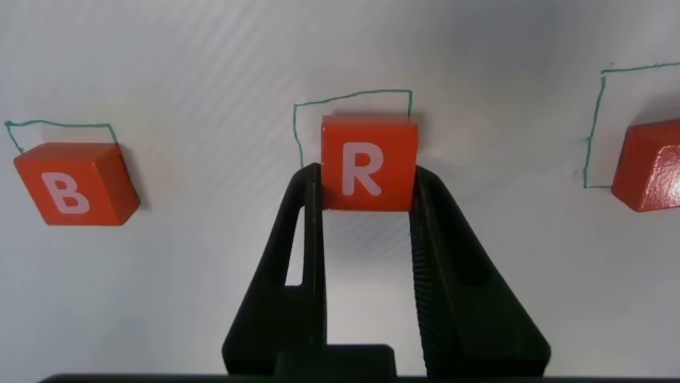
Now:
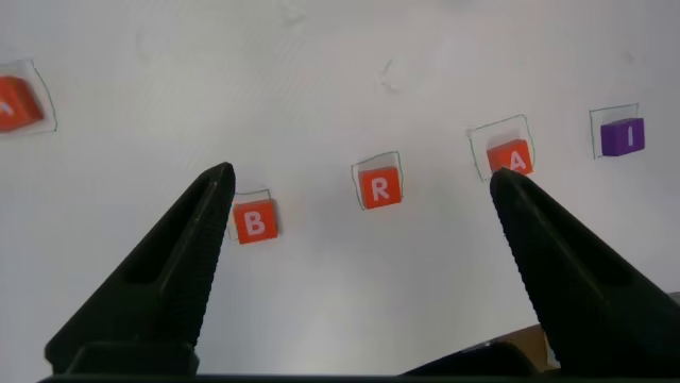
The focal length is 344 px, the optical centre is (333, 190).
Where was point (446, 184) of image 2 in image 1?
[503, 182]
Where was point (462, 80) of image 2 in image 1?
out of view
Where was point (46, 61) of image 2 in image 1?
out of view
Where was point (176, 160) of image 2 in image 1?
out of view
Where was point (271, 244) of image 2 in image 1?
[129, 223]
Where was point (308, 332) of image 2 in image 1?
[204, 346]
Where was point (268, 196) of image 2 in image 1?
[111, 138]
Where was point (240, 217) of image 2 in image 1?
[34, 178]
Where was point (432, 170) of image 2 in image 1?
[482, 148]
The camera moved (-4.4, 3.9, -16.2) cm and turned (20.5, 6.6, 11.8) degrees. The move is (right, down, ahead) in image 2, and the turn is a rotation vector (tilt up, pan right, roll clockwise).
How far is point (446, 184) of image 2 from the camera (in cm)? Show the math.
Match in image 1: (503, 182)
Lens distortion: small
Without the rotation = (503, 182) rotated by (-20.5, -6.6, -11.8) degrees = (469, 275)
Disparity in y = 275 - 184 = 91 px
Pixels from centre = 275 - 190 = 85 px
Depth = (focal length * move down - pixels from centre * move ahead) / disparity = (344 * 3.9 - 85 * (-16.2)) / 91 = (1341.6 - (-1377)) / 91 = 2718.6 / 91 = 29.9 cm
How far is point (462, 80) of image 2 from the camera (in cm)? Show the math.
Match in image 1: out of view, so can't triangulate
Depth: about 28.7 cm
